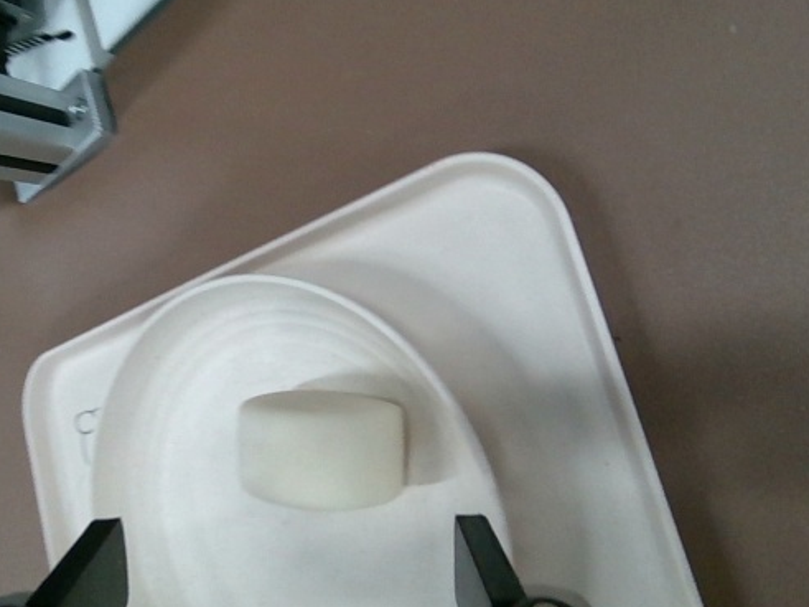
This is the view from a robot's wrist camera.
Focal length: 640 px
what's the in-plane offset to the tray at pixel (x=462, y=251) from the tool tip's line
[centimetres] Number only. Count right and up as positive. [+5.8, +7.0]
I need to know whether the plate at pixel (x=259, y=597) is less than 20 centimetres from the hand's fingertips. Yes.
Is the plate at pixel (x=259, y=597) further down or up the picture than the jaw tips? Down.
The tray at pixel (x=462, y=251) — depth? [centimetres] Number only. 22.6
